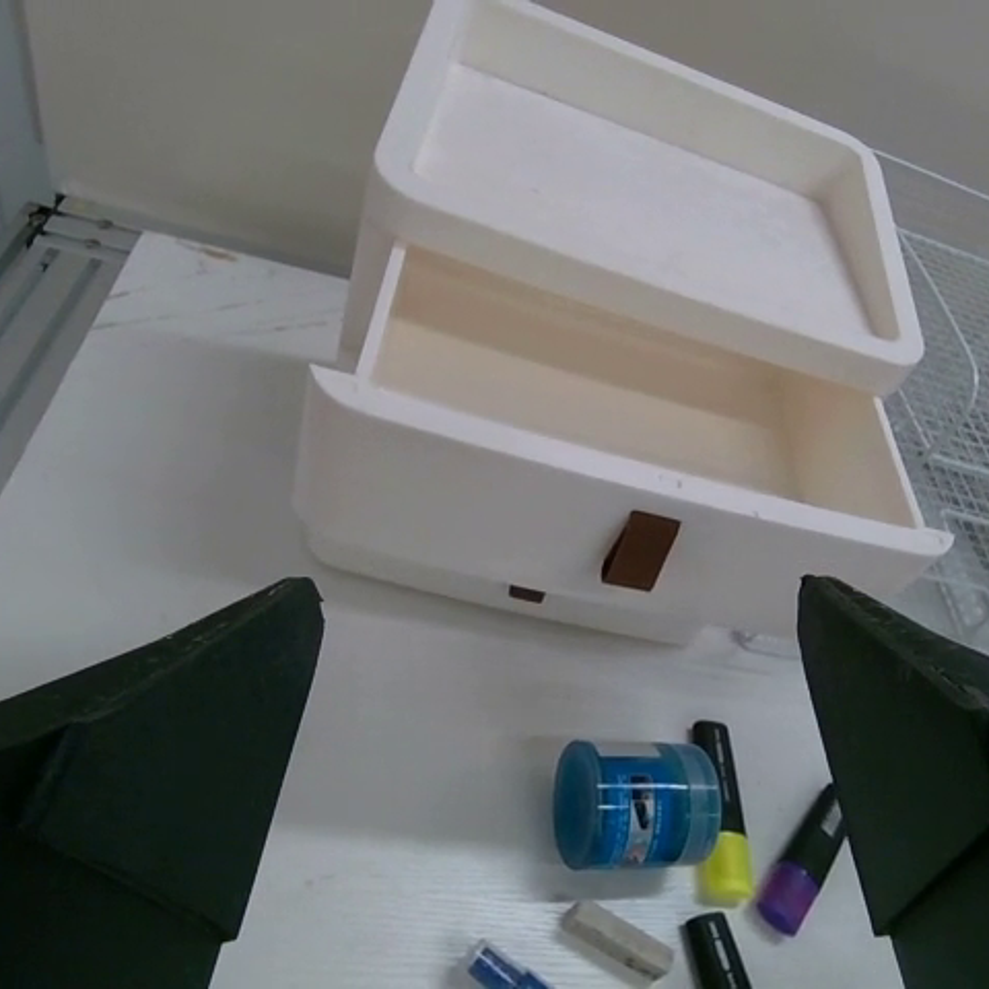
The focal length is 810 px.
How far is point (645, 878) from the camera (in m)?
0.44
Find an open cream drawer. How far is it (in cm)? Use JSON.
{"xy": [600, 413], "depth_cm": 40.9}
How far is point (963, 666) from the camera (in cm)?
9.6
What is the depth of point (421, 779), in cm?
43.2
